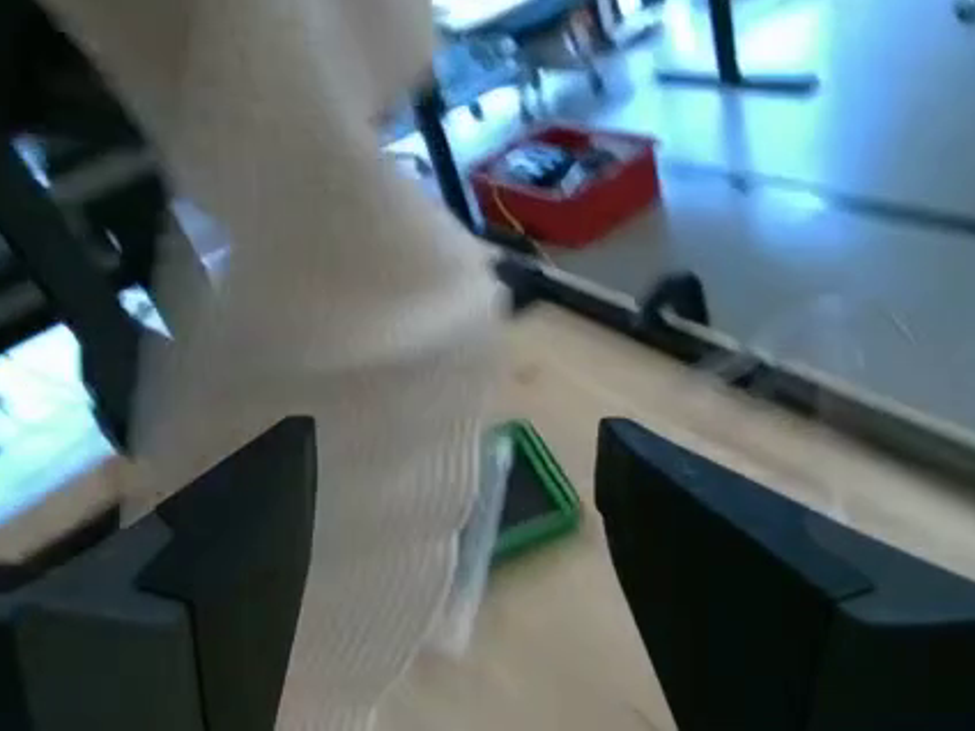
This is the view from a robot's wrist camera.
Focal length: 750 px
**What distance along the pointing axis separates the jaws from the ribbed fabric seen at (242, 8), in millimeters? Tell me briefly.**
44 millimeters.

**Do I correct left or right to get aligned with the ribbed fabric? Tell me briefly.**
Pretty sure it's left.

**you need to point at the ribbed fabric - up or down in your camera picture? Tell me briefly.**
Up, toward the ribbed fabric.

